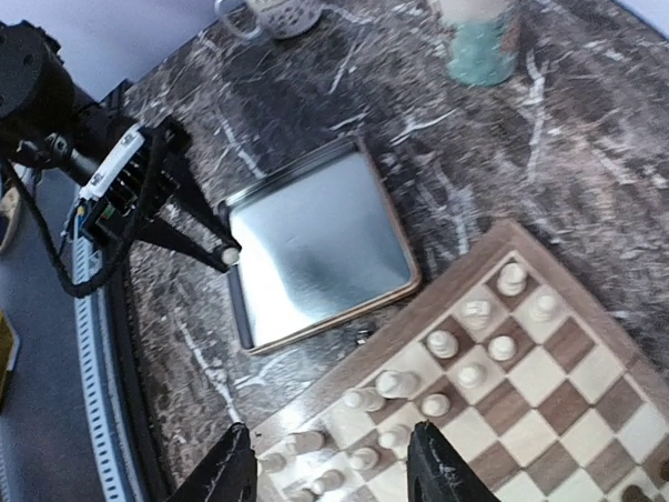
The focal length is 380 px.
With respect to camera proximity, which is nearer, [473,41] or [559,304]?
[559,304]

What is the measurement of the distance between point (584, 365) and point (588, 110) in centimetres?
23.7

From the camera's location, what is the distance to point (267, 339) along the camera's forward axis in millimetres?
330

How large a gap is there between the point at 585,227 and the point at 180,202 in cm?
30.6

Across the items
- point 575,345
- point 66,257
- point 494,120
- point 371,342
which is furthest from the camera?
point 66,257

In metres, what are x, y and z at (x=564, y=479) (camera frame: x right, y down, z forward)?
(0.150, 0.149, 0.187)

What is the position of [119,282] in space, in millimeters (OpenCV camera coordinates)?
(-275, 41, 432)

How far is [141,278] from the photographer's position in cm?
42.0

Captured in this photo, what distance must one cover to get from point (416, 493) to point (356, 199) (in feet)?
0.931

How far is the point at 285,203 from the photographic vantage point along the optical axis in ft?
1.230

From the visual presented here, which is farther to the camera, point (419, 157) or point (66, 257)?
point (66, 257)

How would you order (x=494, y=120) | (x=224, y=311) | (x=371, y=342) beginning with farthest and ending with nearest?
(x=224, y=311)
(x=494, y=120)
(x=371, y=342)

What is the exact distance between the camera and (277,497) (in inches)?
9.86

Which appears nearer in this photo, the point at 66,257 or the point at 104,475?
the point at 104,475

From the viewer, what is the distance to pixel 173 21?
607 mm

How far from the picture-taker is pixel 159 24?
0.601 metres

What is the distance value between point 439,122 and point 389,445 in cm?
28.6

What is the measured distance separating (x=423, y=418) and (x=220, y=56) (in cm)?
57.2

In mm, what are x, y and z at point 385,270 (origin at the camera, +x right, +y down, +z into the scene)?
(42, 16, 313)

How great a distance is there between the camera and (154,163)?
6.11 inches

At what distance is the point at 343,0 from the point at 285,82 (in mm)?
175

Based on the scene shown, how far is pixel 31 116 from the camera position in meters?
0.154

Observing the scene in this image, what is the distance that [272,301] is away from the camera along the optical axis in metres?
0.342
